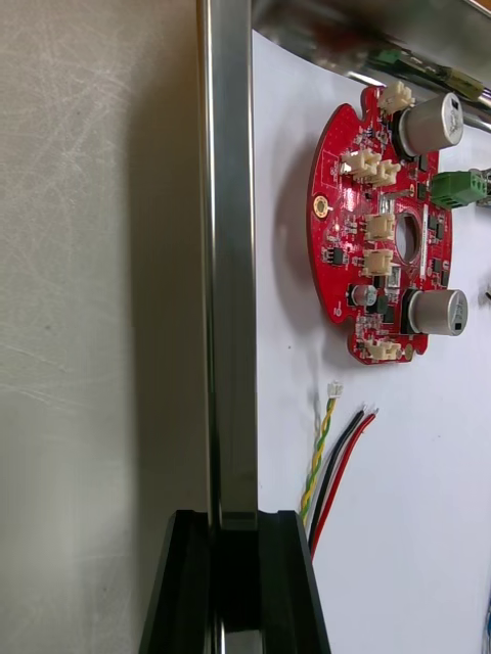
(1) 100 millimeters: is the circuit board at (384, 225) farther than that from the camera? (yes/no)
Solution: Yes
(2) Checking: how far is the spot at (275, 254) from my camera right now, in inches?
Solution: 5.5 inches
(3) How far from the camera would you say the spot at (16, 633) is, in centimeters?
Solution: 10.4 centimeters
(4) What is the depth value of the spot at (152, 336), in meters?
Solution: 0.117 meters
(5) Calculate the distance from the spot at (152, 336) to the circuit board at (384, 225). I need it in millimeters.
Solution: 80 millimeters
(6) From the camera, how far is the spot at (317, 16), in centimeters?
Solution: 12.4 centimeters
